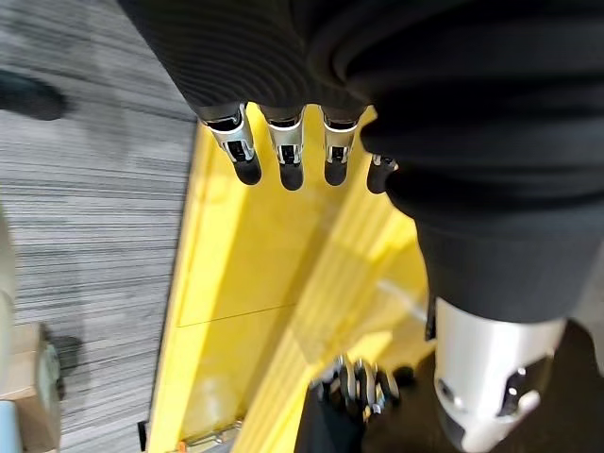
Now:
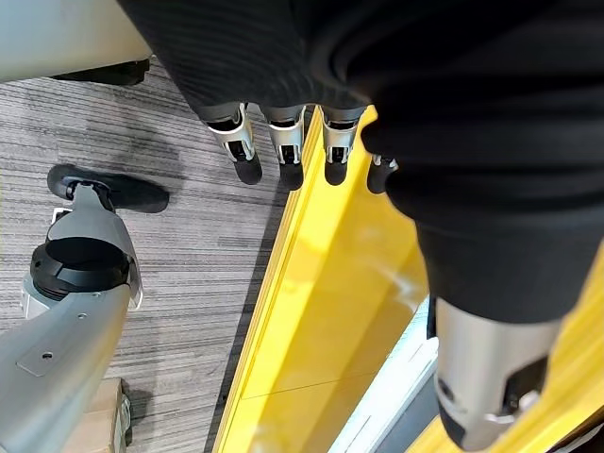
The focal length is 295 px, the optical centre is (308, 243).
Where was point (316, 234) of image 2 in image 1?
hidden
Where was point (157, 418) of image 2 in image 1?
[91, 367]
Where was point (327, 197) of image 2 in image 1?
hidden
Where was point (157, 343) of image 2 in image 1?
[78, 281]
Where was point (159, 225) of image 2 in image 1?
[58, 137]
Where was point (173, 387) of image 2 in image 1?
[105, 332]
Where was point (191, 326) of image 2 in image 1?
[116, 262]
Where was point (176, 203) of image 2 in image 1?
[76, 110]
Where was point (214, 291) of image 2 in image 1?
[139, 222]
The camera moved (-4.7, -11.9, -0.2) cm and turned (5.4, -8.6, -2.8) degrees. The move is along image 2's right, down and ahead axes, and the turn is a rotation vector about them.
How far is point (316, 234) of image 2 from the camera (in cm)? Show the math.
Same point in image 1: hidden, so can't triangulate
Depth by eye ≈ 52.9 cm
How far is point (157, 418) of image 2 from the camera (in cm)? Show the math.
Same point in image 1: (91, 367)
Lens distortion: small
With the camera's turn undone = (91, 367) rotated by (-5.4, 8.6, 2.8) degrees = (140, 378)
Disparity in y = 378 − 418 = -40 px
Pixels from centre = 378 − 243 = 135 px
Depth = (focal length × move down − pixels from centre × move ahead) / disparity = (295 × (-11.9) − 135 × (-0.2)) / (-40) = (-3510.5 − (-27)) / (-40) = -3483.5 / (-40) = 87.1 cm
